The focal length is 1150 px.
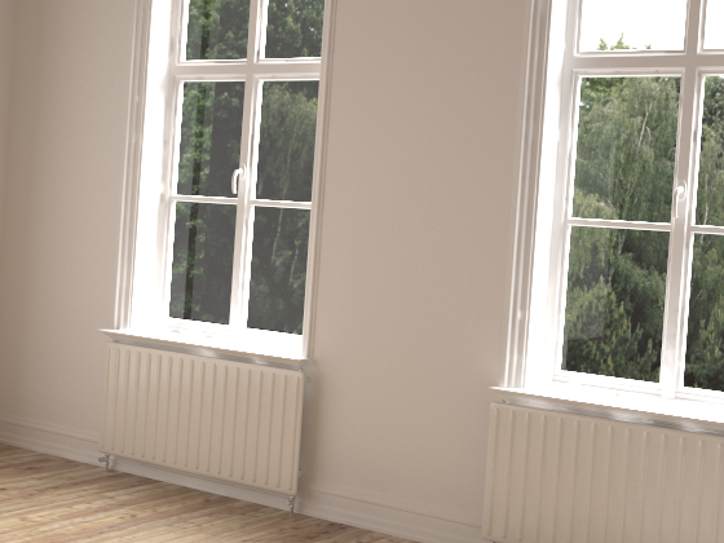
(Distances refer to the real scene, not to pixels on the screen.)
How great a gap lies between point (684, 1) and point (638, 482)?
179 cm

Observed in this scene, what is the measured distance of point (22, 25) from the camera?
6130 mm

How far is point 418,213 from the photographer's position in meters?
4.67

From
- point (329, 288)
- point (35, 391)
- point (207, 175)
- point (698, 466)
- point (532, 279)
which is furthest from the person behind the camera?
point (35, 391)

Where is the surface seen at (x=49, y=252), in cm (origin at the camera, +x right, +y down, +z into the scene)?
(-157, -10, 599)

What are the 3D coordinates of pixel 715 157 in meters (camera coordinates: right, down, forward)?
(1.31, -0.42, 4.14)

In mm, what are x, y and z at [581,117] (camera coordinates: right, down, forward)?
(866, -611, 4466)

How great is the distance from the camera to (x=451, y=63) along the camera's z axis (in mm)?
4575

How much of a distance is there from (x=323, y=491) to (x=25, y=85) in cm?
274

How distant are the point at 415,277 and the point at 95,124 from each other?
80.5 inches

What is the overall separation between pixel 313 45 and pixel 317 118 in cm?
44

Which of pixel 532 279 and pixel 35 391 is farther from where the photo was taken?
pixel 35 391

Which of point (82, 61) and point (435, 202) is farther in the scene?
point (82, 61)

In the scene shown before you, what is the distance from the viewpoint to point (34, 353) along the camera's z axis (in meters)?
6.05

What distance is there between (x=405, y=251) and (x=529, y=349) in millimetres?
674

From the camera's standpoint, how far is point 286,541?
456 centimetres

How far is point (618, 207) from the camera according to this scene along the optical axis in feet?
14.3

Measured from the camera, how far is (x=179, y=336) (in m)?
5.53

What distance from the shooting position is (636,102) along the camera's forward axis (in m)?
4.33

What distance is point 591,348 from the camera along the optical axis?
443 centimetres

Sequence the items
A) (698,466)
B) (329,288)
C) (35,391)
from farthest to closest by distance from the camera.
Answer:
(35,391)
(329,288)
(698,466)

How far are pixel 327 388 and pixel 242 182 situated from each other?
114 cm
